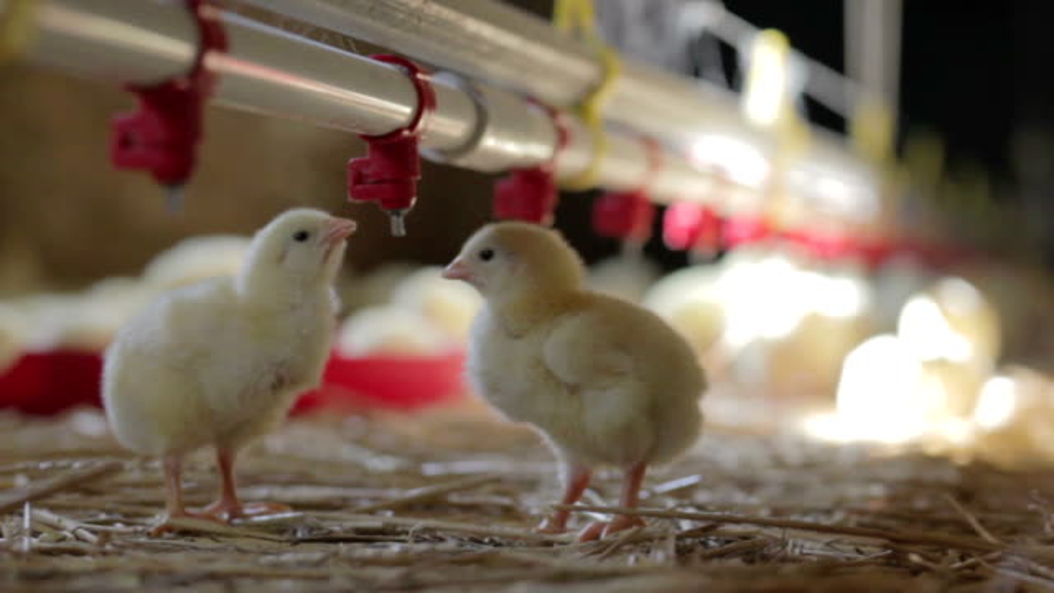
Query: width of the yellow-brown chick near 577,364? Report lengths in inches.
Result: around 2.3 in
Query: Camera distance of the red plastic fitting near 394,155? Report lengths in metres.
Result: around 0.584 m
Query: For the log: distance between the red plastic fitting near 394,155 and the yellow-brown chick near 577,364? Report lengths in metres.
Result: around 0.088 m
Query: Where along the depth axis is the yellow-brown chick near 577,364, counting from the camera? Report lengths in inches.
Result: around 23.4 in
